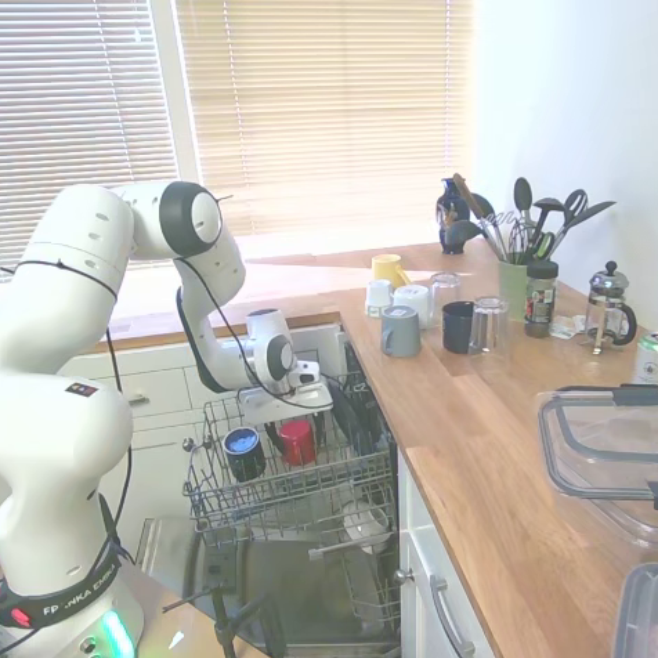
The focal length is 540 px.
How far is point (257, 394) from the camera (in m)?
1.19
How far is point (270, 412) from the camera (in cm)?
120.9
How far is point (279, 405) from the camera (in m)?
1.21
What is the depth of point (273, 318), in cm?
112.0
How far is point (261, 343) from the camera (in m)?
1.05
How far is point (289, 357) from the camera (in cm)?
110.0
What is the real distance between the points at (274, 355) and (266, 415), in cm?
22.0
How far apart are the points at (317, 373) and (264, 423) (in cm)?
17.6
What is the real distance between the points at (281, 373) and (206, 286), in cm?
25.1
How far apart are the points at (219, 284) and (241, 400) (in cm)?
39.3
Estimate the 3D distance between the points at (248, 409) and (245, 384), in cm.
15.2
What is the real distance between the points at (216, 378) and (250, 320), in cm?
14.0
